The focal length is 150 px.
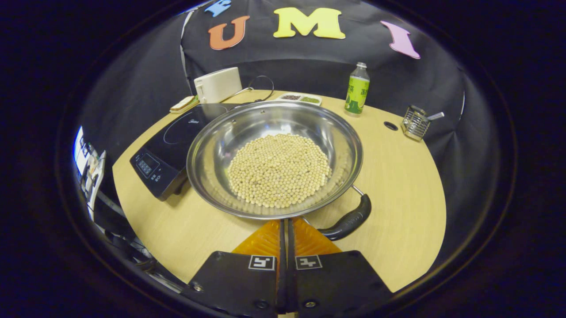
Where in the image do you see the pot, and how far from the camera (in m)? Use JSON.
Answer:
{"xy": [273, 159], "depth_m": 0.237}

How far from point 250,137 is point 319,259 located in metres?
0.258

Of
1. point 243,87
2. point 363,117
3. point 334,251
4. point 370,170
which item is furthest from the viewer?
point 243,87

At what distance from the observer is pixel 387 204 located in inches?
7.24

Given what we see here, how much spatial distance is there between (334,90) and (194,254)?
80.5cm

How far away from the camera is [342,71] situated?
484 mm

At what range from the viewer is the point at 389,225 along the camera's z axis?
0.157 meters

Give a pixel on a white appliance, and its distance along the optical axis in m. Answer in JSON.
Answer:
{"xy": [218, 84], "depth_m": 0.443}

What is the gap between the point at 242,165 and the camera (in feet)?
0.766

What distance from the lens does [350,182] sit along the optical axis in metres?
0.138

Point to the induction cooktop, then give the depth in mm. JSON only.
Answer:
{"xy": [168, 149], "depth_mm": 230}

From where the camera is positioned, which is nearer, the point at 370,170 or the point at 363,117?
the point at 370,170

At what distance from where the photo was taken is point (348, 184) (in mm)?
139

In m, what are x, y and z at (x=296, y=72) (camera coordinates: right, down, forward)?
(0.059, -0.509, 0.571)

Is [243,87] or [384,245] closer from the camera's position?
[384,245]

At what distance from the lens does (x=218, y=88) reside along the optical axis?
45.3 cm

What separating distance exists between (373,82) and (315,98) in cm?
33.4

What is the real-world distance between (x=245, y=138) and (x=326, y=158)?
160 millimetres

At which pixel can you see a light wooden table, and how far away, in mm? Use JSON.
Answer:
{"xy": [397, 176], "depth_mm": 219}

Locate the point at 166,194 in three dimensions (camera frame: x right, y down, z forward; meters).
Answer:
(-0.194, 0.060, 0.167)

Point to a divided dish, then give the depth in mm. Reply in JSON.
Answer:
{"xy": [300, 98], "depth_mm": 476}

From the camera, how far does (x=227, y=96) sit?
1.751ft

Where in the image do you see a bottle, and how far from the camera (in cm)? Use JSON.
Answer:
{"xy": [357, 90], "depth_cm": 32.0}
